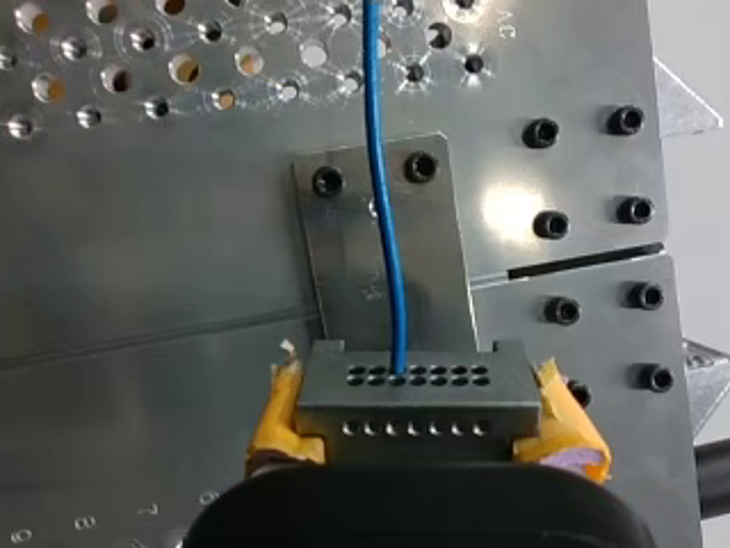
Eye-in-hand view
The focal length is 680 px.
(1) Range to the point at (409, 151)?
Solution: 22 cm
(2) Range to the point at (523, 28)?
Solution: 22 cm
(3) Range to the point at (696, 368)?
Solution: 26 cm
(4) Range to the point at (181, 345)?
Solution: 22 cm
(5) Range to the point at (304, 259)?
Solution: 23 cm
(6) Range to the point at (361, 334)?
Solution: 22 cm
